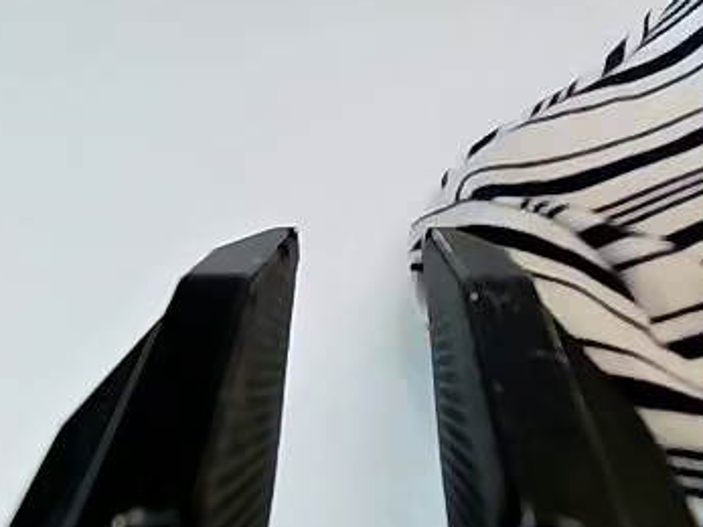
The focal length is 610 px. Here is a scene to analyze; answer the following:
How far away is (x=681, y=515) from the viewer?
5.7 centimetres

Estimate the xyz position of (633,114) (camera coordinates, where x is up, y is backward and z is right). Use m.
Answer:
(0.037, -0.148, 0.070)

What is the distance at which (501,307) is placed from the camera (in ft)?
0.226

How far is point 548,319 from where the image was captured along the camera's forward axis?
67 millimetres

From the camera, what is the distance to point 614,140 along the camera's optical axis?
14.5cm

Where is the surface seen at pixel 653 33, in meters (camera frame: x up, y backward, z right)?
(0.064, -0.163, 0.084)

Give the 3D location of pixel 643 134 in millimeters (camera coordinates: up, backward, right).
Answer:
(32, -145, 72)

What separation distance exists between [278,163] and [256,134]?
0.013 m

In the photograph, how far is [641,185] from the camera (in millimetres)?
140

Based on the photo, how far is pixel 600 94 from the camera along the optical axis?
15.2 cm

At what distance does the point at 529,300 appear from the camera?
2.74 inches

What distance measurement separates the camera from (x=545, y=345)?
6.4cm

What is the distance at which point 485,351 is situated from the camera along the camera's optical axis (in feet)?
0.208
